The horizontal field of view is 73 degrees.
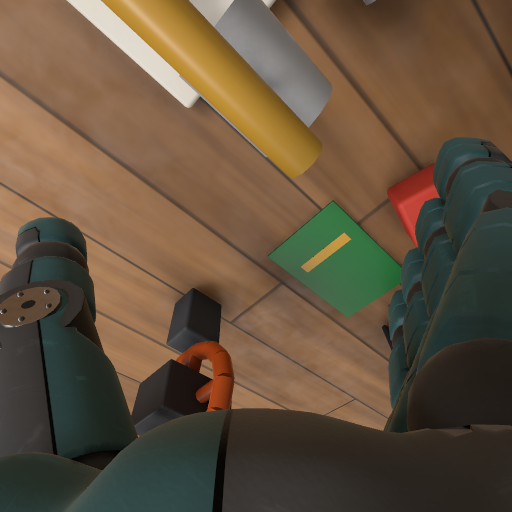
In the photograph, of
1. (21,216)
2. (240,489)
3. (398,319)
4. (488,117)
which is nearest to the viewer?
(240,489)

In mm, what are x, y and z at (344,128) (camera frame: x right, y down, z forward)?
(75, -108, 290)

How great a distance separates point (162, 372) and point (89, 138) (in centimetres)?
20.6

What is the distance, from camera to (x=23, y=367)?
89 mm

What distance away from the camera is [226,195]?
0.323 metres

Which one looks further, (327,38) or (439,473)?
(327,38)

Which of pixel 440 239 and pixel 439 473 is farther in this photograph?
pixel 440 239

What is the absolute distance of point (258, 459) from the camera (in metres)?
0.029

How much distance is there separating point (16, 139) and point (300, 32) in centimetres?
24.4

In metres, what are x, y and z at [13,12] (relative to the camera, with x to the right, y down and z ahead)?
(-0.167, -0.168, 0.236)

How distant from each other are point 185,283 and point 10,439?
31.3 centimetres

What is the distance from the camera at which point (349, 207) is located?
13.20 inches

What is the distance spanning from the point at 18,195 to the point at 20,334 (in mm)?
277

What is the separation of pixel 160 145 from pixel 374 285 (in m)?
0.271

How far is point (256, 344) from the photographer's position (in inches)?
17.82

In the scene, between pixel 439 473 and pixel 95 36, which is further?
pixel 95 36

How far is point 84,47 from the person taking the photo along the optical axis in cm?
25.0

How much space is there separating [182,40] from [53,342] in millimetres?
90

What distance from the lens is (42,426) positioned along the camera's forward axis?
0.076 m

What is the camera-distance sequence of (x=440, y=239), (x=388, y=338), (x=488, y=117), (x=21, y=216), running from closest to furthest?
(x=440, y=239)
(x=488, y=117)
(x=21, y=216)
(x=388, y=338)

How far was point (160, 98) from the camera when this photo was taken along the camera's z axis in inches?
10.70

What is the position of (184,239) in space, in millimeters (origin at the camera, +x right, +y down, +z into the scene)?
(-73, -17, 351)

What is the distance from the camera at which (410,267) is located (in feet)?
0.560
